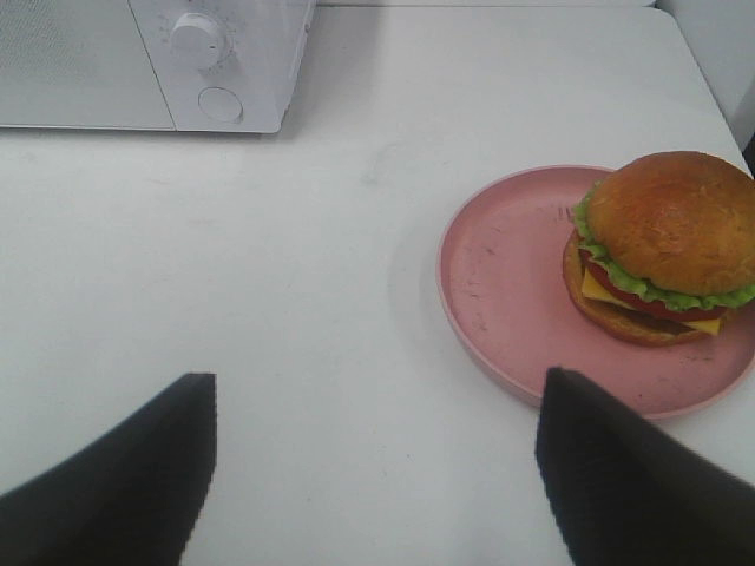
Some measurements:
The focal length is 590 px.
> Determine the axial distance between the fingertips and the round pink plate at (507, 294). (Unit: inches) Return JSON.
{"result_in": 10.9}
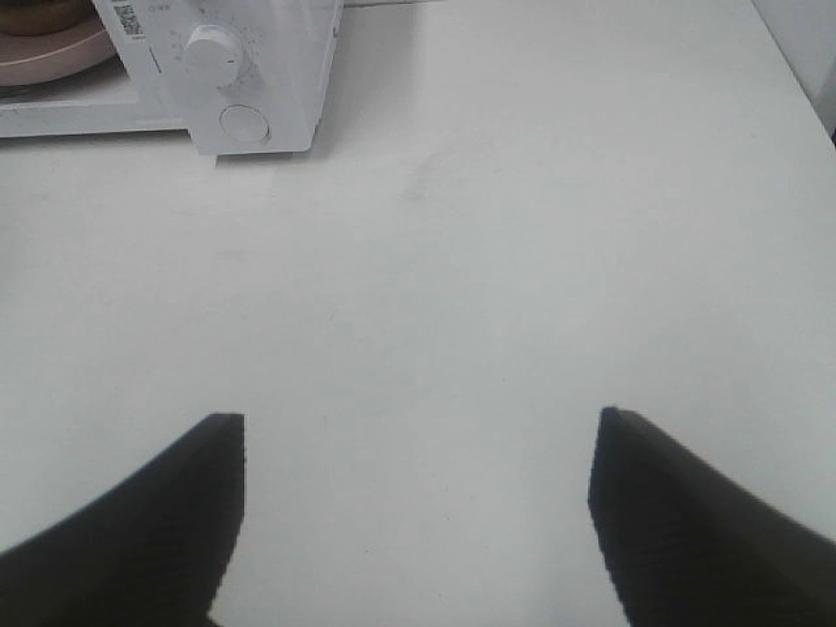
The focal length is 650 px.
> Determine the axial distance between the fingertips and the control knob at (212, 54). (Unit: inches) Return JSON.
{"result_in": 13.8}
